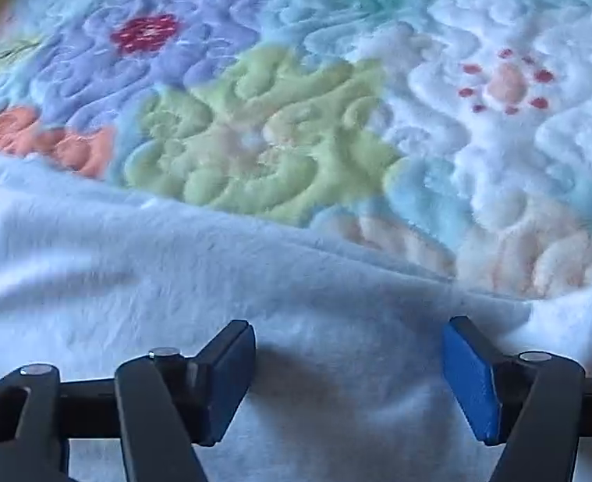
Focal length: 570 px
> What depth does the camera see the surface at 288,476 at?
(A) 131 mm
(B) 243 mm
(A) 131 mm
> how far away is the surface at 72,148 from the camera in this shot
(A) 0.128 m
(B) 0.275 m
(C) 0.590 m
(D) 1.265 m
(B) 0.275 m
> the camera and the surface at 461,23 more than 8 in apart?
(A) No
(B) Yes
(B) Yes
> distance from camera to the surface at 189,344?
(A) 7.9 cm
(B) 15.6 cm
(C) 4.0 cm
(B) 15.6 cm
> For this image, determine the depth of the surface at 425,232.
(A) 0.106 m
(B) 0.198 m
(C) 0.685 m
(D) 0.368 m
(B) 0.198 m
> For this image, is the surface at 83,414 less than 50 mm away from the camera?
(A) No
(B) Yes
(A) No
